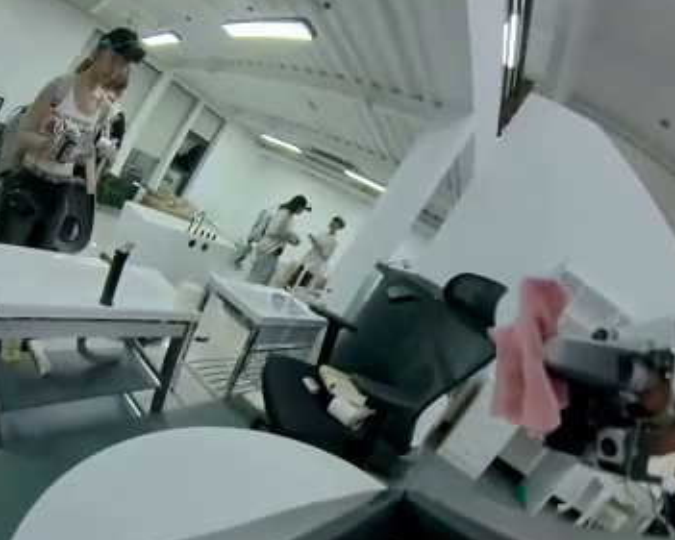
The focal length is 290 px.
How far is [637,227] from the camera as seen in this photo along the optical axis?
6.604ft

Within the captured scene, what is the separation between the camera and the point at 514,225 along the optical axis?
2.566 metres

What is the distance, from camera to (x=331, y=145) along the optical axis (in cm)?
529.0

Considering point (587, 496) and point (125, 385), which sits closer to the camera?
point (125, 385)

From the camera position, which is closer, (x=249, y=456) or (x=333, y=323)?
(x=249, y=456)

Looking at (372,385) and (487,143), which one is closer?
(372,385)

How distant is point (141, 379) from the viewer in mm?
1160

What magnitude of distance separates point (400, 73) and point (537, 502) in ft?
13.782

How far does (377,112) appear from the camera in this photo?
333.3cm

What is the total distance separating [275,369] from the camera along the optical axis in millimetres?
1172

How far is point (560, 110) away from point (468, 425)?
3542 millimetres

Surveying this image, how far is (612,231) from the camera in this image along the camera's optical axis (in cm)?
212.0

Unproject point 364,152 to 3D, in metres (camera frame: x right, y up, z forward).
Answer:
(0.418, 2.047, 5.071)

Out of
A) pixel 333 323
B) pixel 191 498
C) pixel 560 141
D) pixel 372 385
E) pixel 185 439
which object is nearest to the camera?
pixel 191 498

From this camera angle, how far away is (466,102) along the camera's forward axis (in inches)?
80.04

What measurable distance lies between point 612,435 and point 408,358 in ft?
3.684

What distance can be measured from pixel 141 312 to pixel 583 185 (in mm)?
3583

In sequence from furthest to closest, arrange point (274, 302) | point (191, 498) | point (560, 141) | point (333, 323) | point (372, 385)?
point (560, 141) → point (274, 302) → point (333, 323) → point (372, 385) → point (191, 498)

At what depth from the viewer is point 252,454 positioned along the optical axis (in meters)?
0.389

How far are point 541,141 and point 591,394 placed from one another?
3.513 meters

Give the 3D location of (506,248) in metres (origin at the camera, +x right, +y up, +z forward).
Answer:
(1.608, 0.269, 2.544)

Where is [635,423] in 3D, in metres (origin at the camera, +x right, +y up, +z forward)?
(0.230, -0.107, 0.129)

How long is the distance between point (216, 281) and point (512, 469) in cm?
317.8
